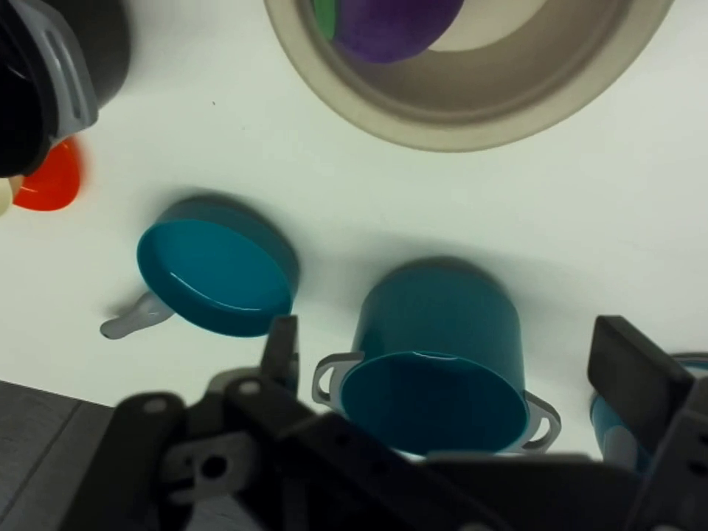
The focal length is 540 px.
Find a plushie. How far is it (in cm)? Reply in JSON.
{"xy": [395, 29], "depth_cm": 19.7}
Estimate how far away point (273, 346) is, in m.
0.135
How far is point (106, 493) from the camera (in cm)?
8.6
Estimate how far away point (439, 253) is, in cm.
35.1
